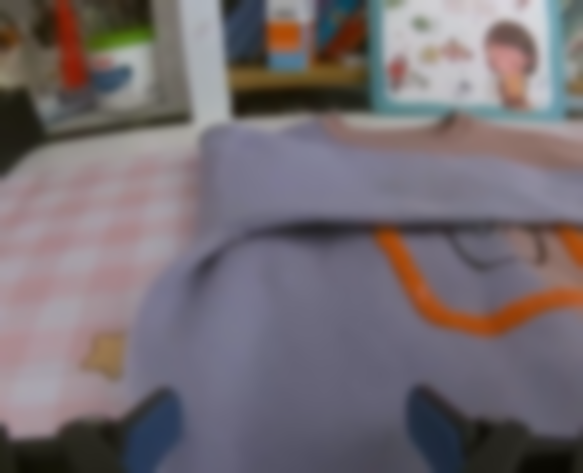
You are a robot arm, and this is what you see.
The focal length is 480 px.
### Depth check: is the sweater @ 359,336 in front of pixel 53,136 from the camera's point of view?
yes

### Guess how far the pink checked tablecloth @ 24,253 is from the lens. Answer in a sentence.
The pink checked tablecloth @ 24,253 is at a depth of 29.2 cm.

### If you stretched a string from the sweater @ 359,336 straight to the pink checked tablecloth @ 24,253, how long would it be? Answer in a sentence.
The straight-line distance between the sweater @ 359,336 and the pink checked tablecloth @ 24,253 is 23.3 cm.

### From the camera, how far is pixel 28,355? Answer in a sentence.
The scene depth at pixel 28,355 is 20.9 cm.

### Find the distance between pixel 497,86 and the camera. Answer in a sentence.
Seen from the camera, pixel 497,86 lies at a depth of 49.3 cm.

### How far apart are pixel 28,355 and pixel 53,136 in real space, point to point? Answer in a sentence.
From pixel 28,355 to pixel 53,136 it is 39.7 cm.

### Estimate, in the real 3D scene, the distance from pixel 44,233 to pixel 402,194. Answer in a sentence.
Taking depth into account, pixel 44,233 and pixel 402,194 are 24.8 cm apart.

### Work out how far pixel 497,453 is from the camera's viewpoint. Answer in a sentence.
Relative to the camera, pixel 497,453 sits at a depth of 7.8 cm.

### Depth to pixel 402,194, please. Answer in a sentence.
Seen from the camera, pixel 402,194 lies at a depth of 30.0 cm.

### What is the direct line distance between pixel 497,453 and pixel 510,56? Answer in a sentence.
Taking depth into account, pixel 497,453 and pixel 510,56 are 52.4 cm apart.

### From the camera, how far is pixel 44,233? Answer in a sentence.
The z-distance from the camera to pixel 44,233 is 31.2 cm.

